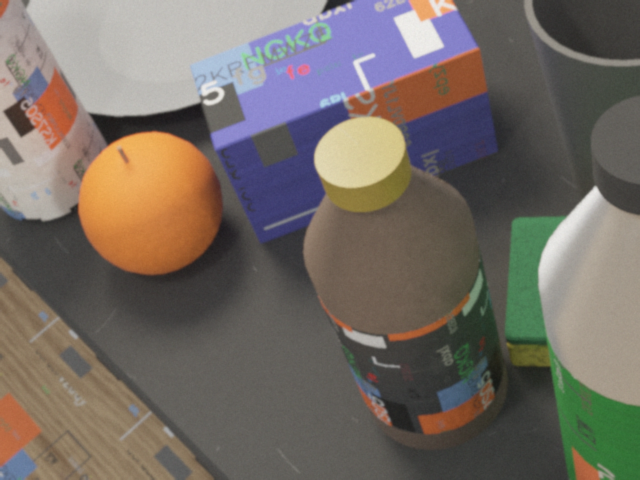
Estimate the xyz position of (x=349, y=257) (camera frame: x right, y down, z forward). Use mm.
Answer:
(10, 6, 377)

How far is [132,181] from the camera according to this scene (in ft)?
1.682

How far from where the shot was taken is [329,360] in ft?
1.654

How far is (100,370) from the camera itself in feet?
4.853

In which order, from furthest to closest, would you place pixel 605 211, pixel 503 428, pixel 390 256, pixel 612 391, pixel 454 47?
pixel 454 47
pixel 503 428
pixel 390 256
pixel 612 391
pixel 605 211

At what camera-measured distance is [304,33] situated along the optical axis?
528 mm

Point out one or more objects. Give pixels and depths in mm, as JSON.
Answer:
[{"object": "bottle", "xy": [404, 289], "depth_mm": 377}]

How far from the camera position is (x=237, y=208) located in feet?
1.877

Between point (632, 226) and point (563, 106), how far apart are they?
0.180 m

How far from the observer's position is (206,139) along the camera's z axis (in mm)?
607

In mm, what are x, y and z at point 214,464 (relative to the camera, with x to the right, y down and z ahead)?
(-46, 99, 487)

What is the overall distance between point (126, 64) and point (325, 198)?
0.307 metres

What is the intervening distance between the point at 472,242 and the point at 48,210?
280 mm

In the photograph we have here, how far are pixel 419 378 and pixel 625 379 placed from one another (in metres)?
0.114

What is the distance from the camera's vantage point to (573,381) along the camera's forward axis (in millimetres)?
339

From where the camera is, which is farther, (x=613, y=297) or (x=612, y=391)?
(x=612, y=391)

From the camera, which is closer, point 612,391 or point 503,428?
point 612,391

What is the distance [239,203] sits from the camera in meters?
0.574
